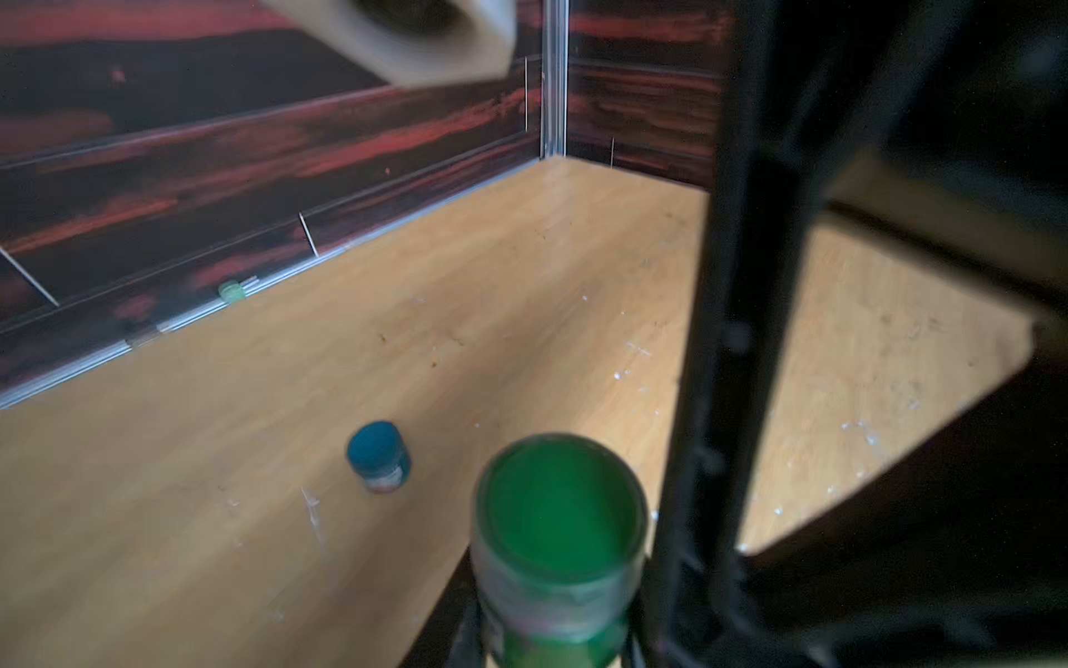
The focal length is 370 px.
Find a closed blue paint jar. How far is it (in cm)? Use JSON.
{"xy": [379, 456], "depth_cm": 23.1}
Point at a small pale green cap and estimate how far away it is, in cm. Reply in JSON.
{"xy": [231, 291], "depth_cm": 42.6}
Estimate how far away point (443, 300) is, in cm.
40.2
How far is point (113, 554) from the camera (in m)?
0.225
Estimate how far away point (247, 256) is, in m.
0.432
